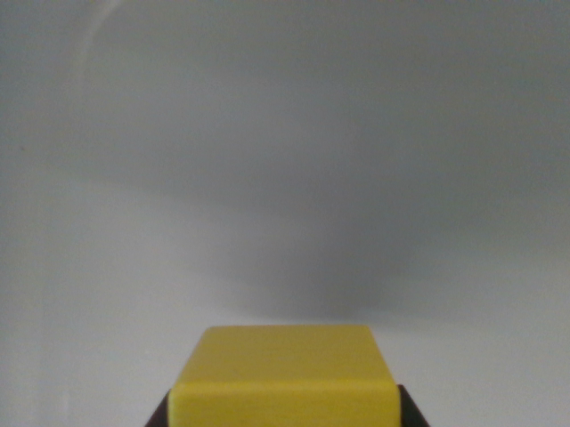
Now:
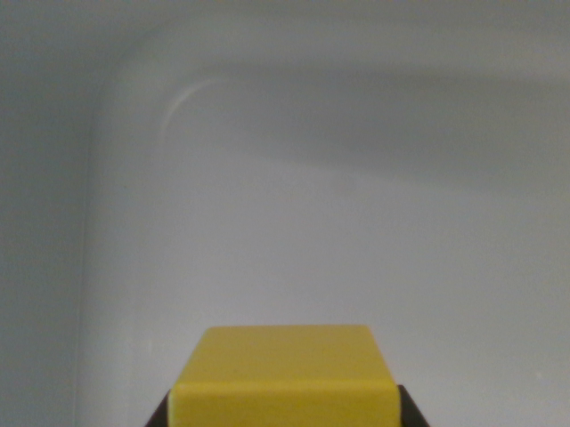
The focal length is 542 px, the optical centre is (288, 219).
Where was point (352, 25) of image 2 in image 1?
out of view
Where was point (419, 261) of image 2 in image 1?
[496, 266]
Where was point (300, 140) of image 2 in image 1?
[304, 67]
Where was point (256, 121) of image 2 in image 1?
[231, 35]
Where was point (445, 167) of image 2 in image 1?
[542, 113]
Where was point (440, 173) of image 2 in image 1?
[533, 123]
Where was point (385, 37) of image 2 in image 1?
out of view
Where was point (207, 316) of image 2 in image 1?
[152, 353]
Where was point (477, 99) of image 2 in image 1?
out of view
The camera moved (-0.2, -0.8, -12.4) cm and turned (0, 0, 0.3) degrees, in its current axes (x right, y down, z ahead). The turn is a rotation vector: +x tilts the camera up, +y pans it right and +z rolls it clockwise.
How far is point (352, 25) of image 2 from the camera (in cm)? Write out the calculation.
In image 1: out of view, so can't triangulate
Depth by eye ≈ 31.0 cm
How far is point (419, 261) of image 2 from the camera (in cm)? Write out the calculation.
In image 1: (496, 266)
Lens distortion: small
Without the rotation = (496, 266) rotated by (0, 0, -0.3) degrees = (496, 265)
Shift in x = 496 - 419 = 77 px
Pixels from centre = 496 - 288 = 208 px
Depth = (focal length · move right - pixels from centre · move ahead) / shift = (542 · (-0.2) - 208 · (-12.4)) / 77 = (-108.4 - (-2579.2)) / 77 = 2470.8 / 77 = 32.1 cm
